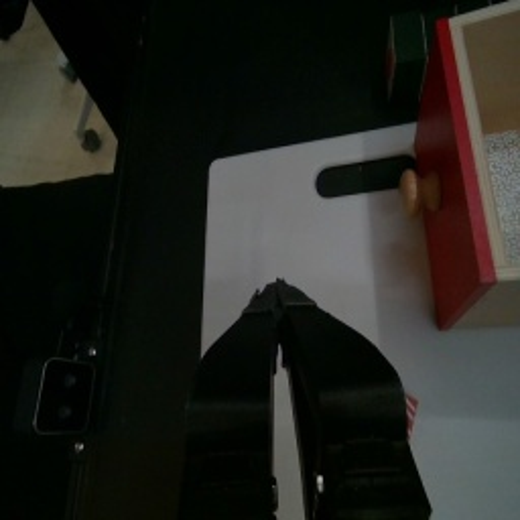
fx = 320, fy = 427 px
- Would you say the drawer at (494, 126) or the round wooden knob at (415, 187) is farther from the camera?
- the drawer
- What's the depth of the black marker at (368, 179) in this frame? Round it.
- 27 centimeters
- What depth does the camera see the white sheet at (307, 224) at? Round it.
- 27 centimeters
